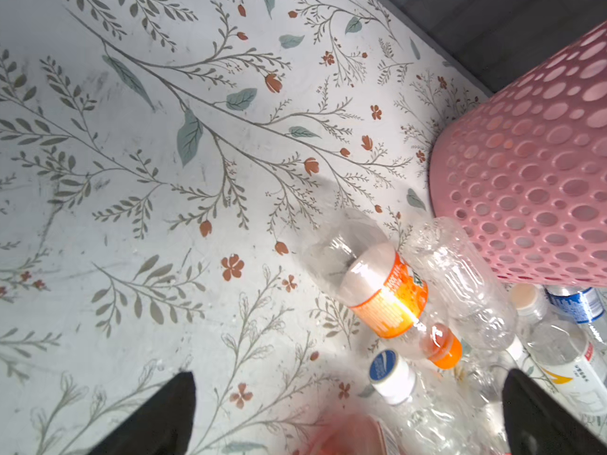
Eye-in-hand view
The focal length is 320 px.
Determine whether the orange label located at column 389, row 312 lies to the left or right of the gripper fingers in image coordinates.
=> right
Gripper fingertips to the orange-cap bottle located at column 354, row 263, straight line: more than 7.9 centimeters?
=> yep
